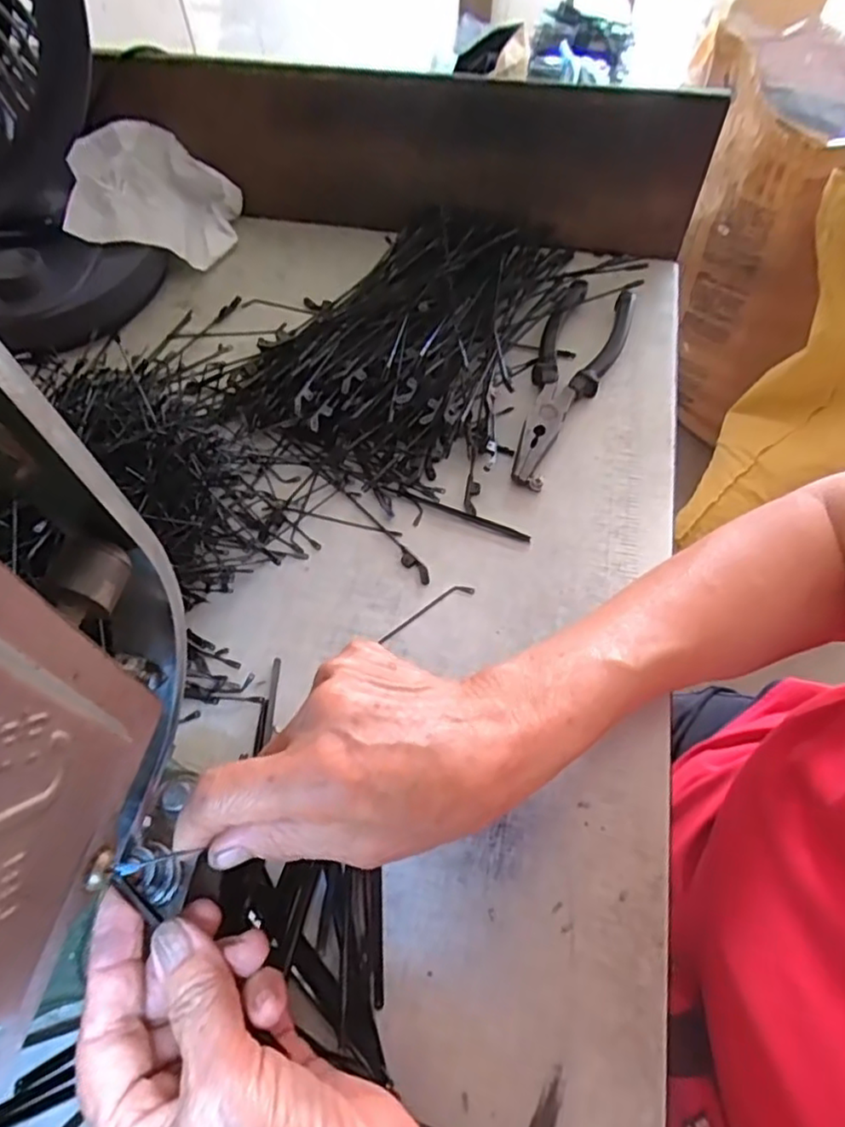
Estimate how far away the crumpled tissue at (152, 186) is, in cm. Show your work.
Opposite edges: (66, 161), (242, 206)
Physical size ≈ 14.0 cm
Size in pixels = √((242 − 66)² + (206 − 161)²) = 182 px
Focal length ≈ 640 px
Distance = focal length × physical size / size in pixels = 640 × 14.0 / 182 = 49.2 cm
